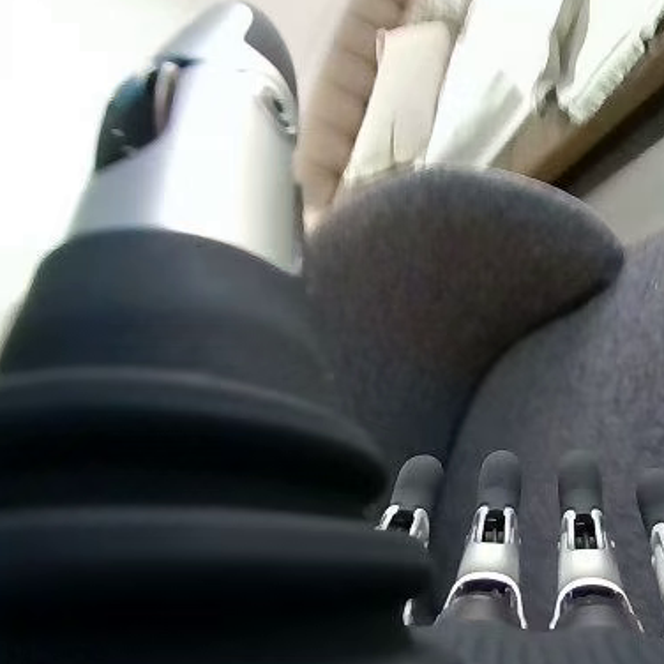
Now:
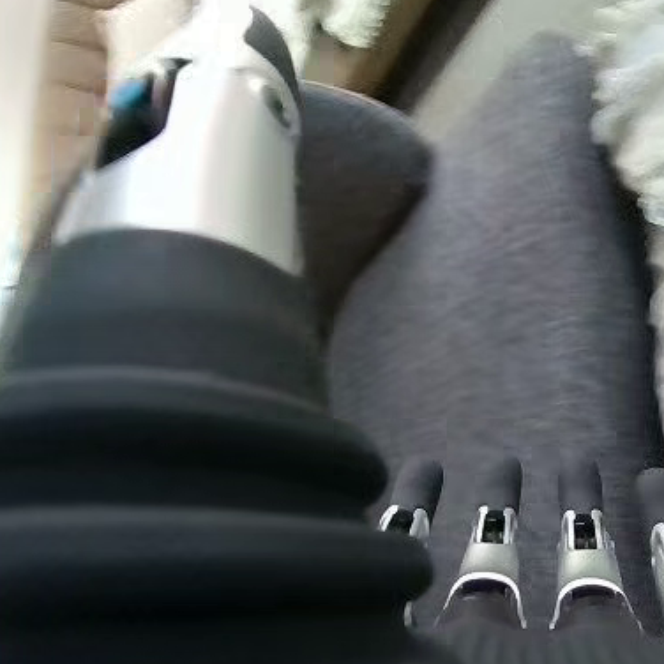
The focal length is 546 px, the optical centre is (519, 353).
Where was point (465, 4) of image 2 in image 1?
out of view
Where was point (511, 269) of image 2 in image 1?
[663, 387]
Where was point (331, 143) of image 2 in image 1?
[543, 239]
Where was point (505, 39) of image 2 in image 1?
out of view
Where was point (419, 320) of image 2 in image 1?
[570, 397]
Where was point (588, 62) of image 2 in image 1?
out of view
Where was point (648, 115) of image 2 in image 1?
out of view
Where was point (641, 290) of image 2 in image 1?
out of view
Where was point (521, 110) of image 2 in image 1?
out of view
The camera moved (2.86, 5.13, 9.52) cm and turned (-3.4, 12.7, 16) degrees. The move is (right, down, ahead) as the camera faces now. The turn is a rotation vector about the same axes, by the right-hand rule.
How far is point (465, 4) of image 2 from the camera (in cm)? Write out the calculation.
Match in image 1: out of view, so can't triangulate
Estimated depth ~ 134.7 cm
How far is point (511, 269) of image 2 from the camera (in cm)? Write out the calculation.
Match in image 1: (663, 387)
Lens distortion: small
With the camera's turn undone = (663, 387) rotated by (3.4, -12.7, -16) degrees = (539, 331)
Parallax in y = 331 - 269 = 62 px
Pixels from centre = 331 - 353 = -22 px
Depth = (focal length * move down - pixels from centre * move ahead) / parallax = (546 * 5.13 - (-22) * 9.52) / 62 = (2800.98 - (-209.44)) / 62 = 3010.42 / 62 = 48.6 cm
